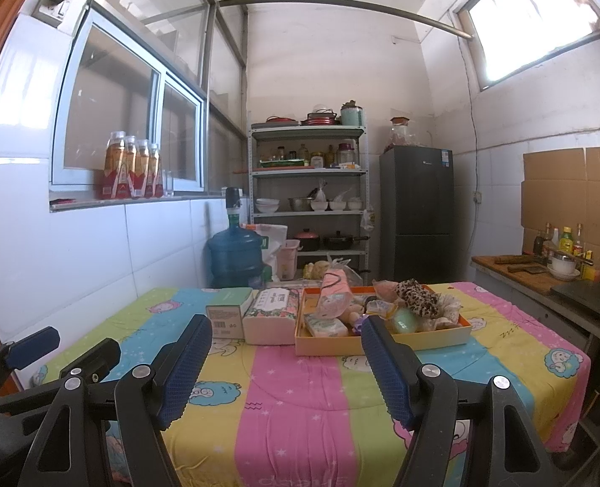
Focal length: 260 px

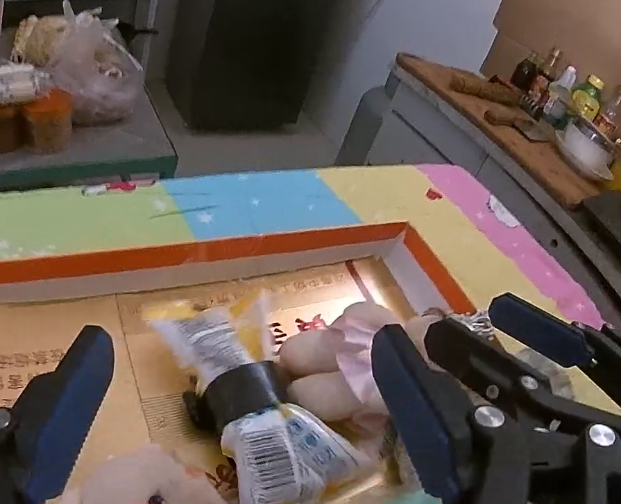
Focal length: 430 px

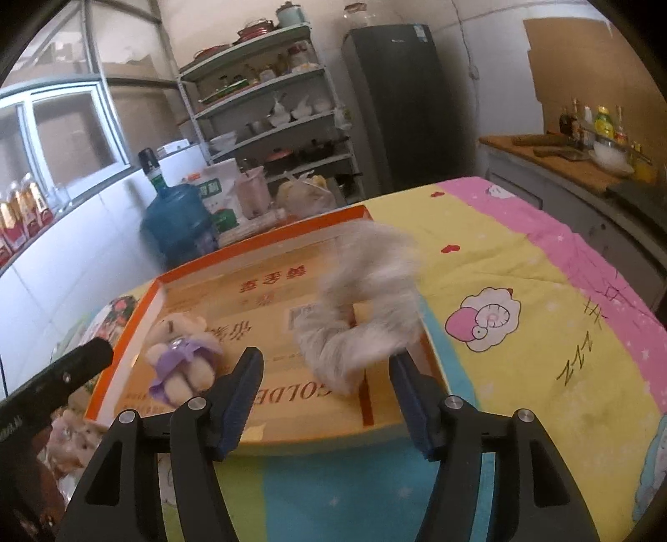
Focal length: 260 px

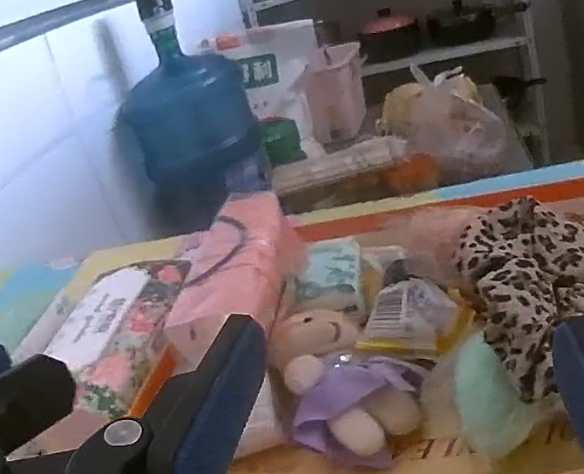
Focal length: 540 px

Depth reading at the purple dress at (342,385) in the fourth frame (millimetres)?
240
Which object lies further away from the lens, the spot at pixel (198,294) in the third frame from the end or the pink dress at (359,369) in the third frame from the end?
spot at pixel (198,294) in the third frame from the end
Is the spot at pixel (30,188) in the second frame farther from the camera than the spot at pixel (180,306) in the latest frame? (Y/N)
Y
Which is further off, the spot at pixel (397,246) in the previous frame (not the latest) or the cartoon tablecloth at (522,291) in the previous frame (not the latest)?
cartoon tablecloth at (522,291) in the previous frame (not the latest)
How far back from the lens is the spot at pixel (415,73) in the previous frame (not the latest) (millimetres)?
1137
